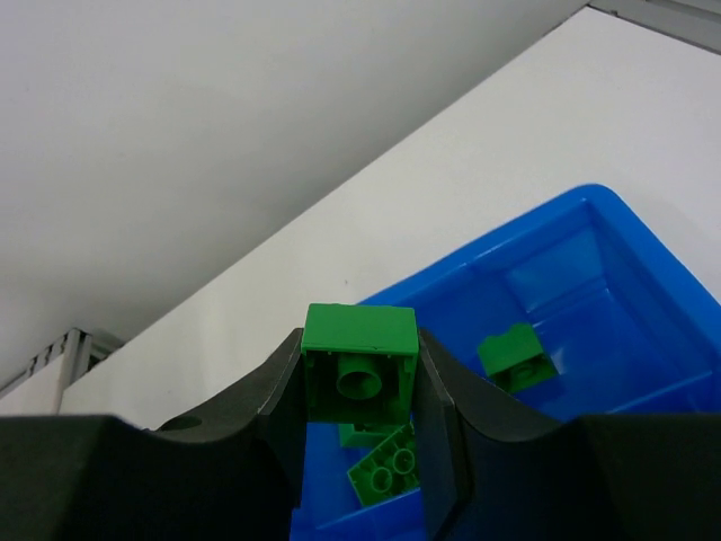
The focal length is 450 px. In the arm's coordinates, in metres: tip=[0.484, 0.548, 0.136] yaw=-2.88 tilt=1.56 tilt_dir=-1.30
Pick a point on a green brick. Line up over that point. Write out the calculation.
Green brick: pixel (358, 349)
Where the gripper would land: (360, 340)
Offset right in the image ≈ 0.011 m
Offset up in the image ≈ -0.017 m
Image right, in the arm's axes = (cos(yaw), sin(yaw)) = (cos(-2.88), sin(-2.88)) = (-0.966, -0.259)
Image up, in the arm's axes = (-sin(yaw), cos(yaw)) = (0.259, -0.966)
Move = offset right × image right + offset up × image up = 0.011 × (-0.966, -0.259) + (-0.017) × (0.259, -0.966) = (-0.015, 0.014) m
Goal = tip + move = (0.484, 0.548) + (-0.015, 0.014) = (0.469, 0.562) m
Distance to move = √((-0.015)² + 0.014²) = 0.021 m
Lined up before moving (within 0.02 m)? 0.021 ≥ 0.02, so no
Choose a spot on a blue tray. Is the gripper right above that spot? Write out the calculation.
Blue tray: pixel (626, 326)
Where the gripper would land: (360, 340)
Offset right in the image ≈ 0.092 m
Offset up in the image ≈ 0.053 m
Image right, in the arm's axes = (cos(yaw), sin(yaw)) = (cos(-2.88), sin(-2.88)) = (-0.966, -0.259)
Image up, in the arm's axes = (-sin(yaw), cos(yaw)) = (0.259, -0.966)
Move = offset right × image right + offset up × image up = 0.092 × (-0.966, -0.259) + 0.053 × (0.259, -0.966) = (-0.075, -0.075) m
Goal = tip + move = (0.484, 0.548) + (-0.075, -0.075) = (0.409, 0.473) m
Distance to move = √((-0.075)² + (-0.075)²) = 0.106 m
Lined up (within 0.02 m)? 0.106 ≥ 0.02, so no
